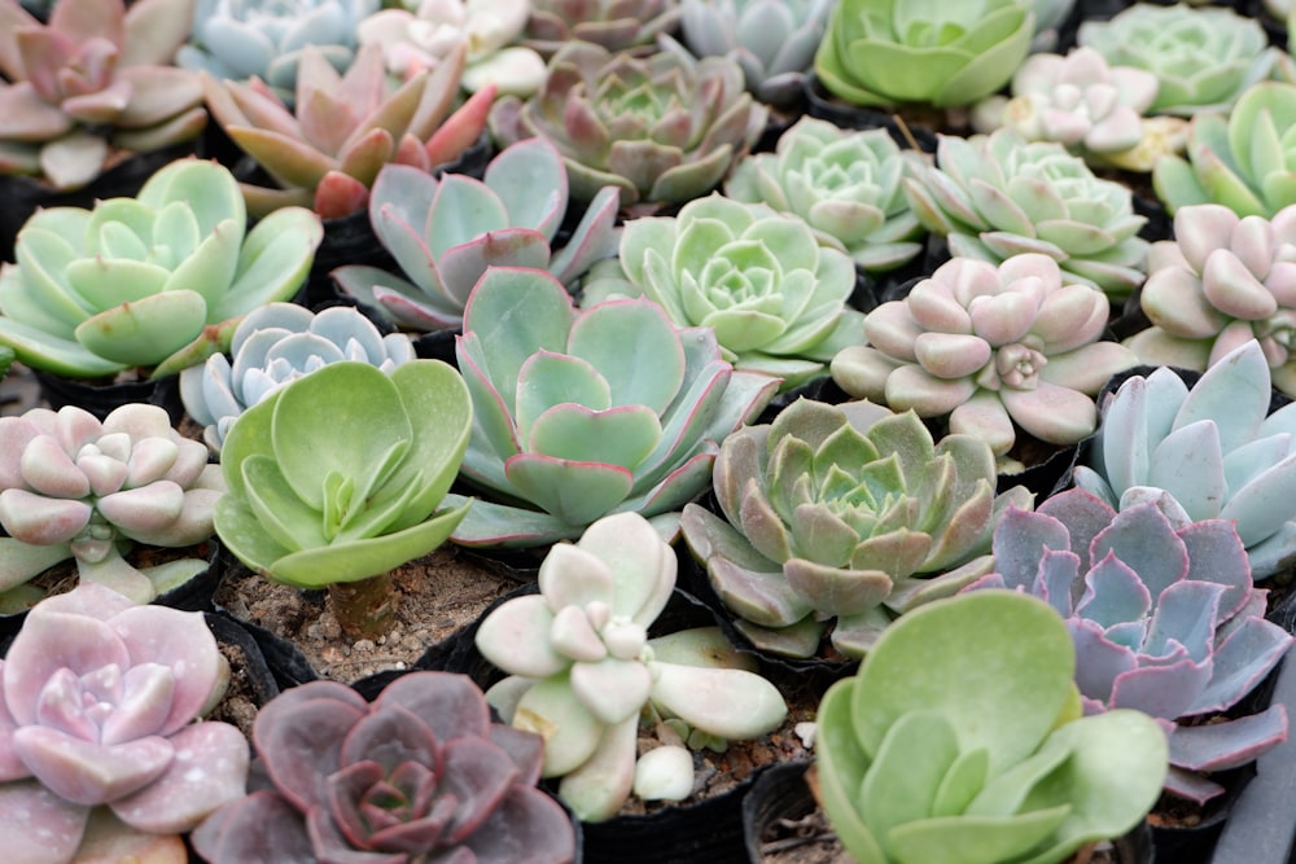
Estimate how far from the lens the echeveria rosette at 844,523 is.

The scene depth at the echeveria rosette at 844,523 is 16.9 inches.

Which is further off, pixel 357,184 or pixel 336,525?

Of pixel 357,184 and pixel 336,525, the one sitting further away is pixel 357,184.

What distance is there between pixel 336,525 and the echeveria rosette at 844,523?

Going straight from pixel 336,525 to the echeveria rosette at 844,523 covers 4.7 inches.

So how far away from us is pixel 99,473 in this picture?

The distance between the lens and pixel 99,473 is 17.6 inches.

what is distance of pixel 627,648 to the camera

Pixel 627,648 is at a depth of 16.2 inches.

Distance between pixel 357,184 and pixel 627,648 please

The Euclidean distance from pixel 357,184 to pixel 627,648 measures 8.5 inches.

